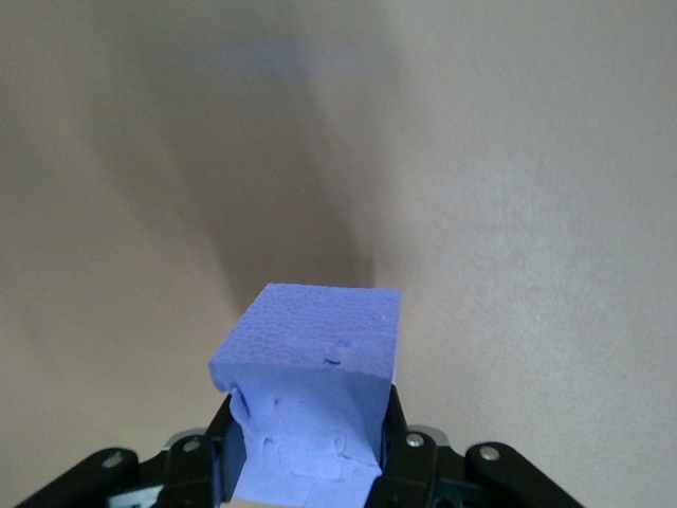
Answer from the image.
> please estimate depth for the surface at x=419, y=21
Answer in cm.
around 17.4 centimetres
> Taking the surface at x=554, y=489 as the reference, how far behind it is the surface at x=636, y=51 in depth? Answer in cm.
around 7.4 centimetres
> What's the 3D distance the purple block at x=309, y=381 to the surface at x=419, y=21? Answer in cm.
around 15.3 centimetres
